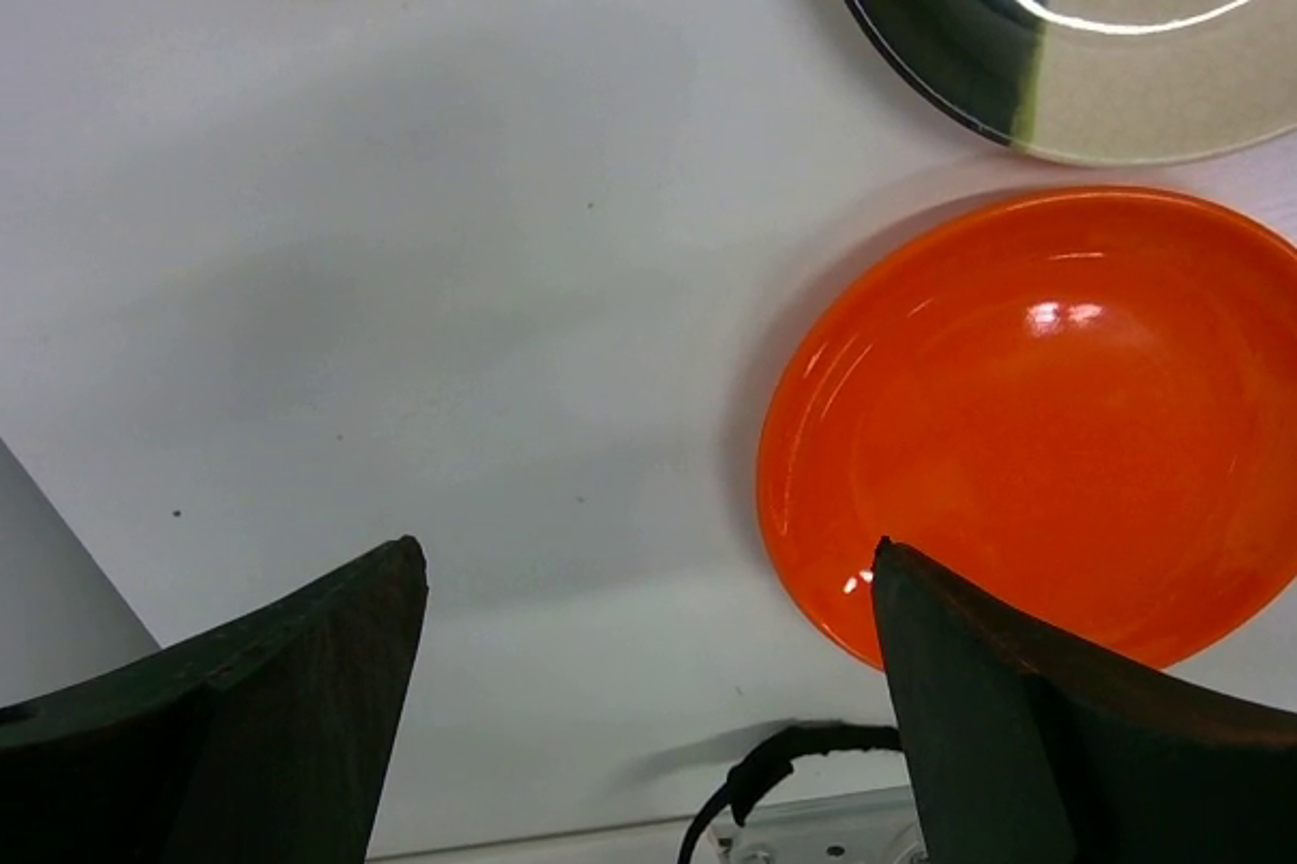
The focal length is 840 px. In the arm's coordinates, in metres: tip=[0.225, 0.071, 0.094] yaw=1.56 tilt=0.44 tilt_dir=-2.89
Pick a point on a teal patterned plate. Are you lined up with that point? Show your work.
Teal patterned plate: pixel (1087, 52)
Going straight down, the gripper lands at: (697, 380)
Offset right in the picture ≈ 0.085 m
Offset up in the picture ≈ 0.081 m
Picture right, in the arm's axes = (cos(yaw), sin(yaw)) = (cos(1.56), sin(1.56)) = (0.011, 1.000)
Picture up, in the arm's axes = (-sin(yaw), cos(yaw)) = (-1.000, 0.011)
Move = offset right × picture right + offset up × picture up = 0.085 × (0.011, 1.000) + 0.081 × (-1.000, 0.011) = (-0.080, 0.086) m
New position = tip + move = (0.225, 0.071) + (-0.080, 0.086) = (0.145, 0.157) m
Distance to move = √((-0.080)² + 0.086²) = 0.117 m
Lined up (within 0.02 m)? 0.117 ≥ 0.02, so no
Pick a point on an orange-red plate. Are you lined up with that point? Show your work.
Orange-red plate: pixel (1087, 395)
Going straight down, the gripper lands at: (697, 380)
Offset right in the picture ≈ 0.102 m
Offset up in the picture ≈ -0.001 m
Picture right, in the arm's axes = (cos(yaw), sin(yaw)) = (cos(1.56), sin(1.56)) = (0.011, 1.000)
Picture up, in the arm's axes = (-sin(yaw), cos(yaw)) = (-1.000, 0.011)
Move = offset right × picture right + offset up × picture up = 0.102 × (0.011, 1.000) + (-0.001) × (-1.000, 0.011) = (0.002, 0.102) m
New position = tip + move = (0.225, 0.071) + (0.002, 0.102) = (0.227, 0.173) m
Distance to move = √(0.002² + 0.102²) = 0.102 m
Lined up (within 0.02 m)? 0.102 ≥ 0.02, so no
